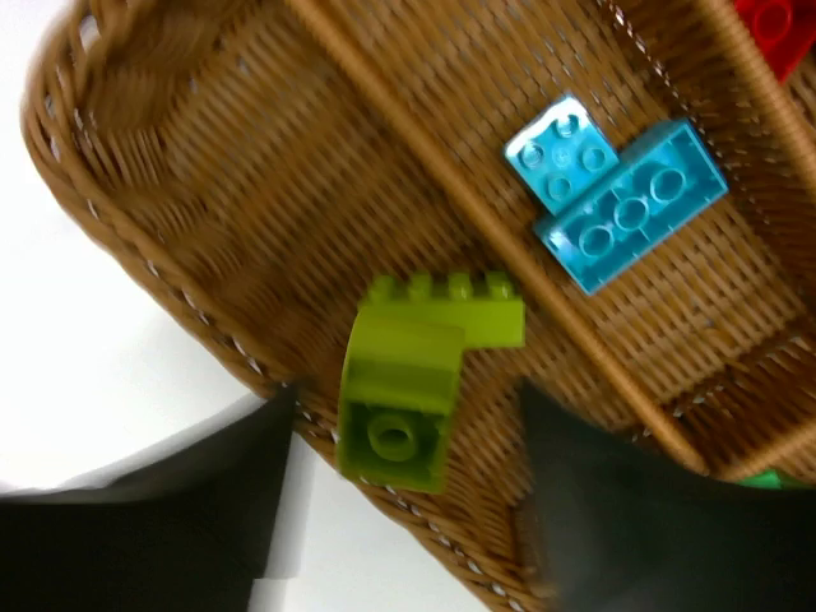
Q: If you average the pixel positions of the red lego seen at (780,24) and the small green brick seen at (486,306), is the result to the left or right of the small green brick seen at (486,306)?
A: right
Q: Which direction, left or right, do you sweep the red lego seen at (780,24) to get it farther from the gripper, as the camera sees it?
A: right
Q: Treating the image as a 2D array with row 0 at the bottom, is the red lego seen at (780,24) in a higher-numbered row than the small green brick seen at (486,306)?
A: yes
